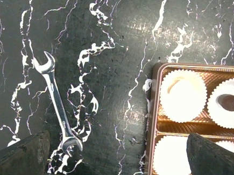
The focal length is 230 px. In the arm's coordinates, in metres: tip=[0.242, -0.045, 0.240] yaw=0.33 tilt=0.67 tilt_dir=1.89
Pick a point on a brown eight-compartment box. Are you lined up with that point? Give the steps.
Brown eight-compartment box: pixel (211, 73)
Spot straight below the gripper: (117, 91)
Gap right in the picture ≈ 0.136 m
Gap up in the picture ≈ 0.030 m
Picture right, in the arm's axes = (cos(yaw), sin(yaw)) = (cos(0.33), sin(0.33)) = (0.946, 0.324)
Picture up, in the arm's axes = (-sin(yaw), cos(yaw)) = (-0.324, 0.946)
Move = gap right × picture right + gap up × picture up = 0.136 × (0.946, 0.324) + 0.030 × (-0.324, 0.946) = (0.119, 0.072) m
New position = tip + move = (0.242, -0.045) + (0.119, 0.072) = (0.361, 0.027) m
Length of the move = √(0.119² + 0.072²) = 0.139 m
Lined up (within 0.02 m)? 0.139 ≥ 0.02, so no
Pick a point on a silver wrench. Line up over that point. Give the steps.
Silver wrench: pixel (59, 110)
Spot straight below the gripper: (117, 91)
Gap right in the picture ≈ -0.093 m
Gap up in the picture ≈ -0.031 m
Picture right, in the arm's axes = (cos(yaw), sin(yaw)) = (cos(0.33), sin(0.33)) = (0.946, 0.324)
Picture up, in the arm's axes = (-sin(yaw), cos(yaw)) = (-0.324, 0.946)
Move = gap right × picture right + gap up × picture up = -0.093 × (0.946, 0.324) + (-0.031) × (-0.324, 0.946) = (-0.078, -0.059) m
New position = tip + move = (0.242, -0.045) + (-0.078, -0.059) = (0.164, -0.104) m
Length of the move = √((-0.078)² + (-0.059)²) = 0.098 m
Lined up before the move (within 0.02 m)? 0.098 ≥ 0.02, so no
